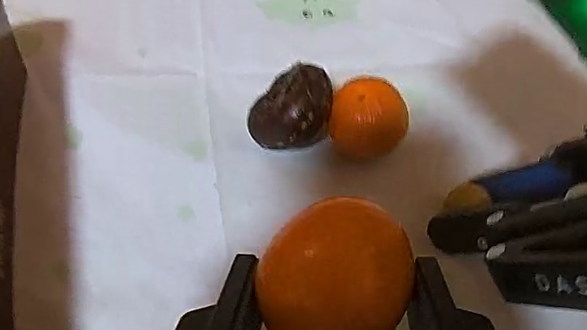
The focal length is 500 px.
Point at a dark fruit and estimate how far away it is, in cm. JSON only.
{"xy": [289, 118], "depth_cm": 22.6}
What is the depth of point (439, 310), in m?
0.096
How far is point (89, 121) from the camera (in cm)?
23.8
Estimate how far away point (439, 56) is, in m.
0.315
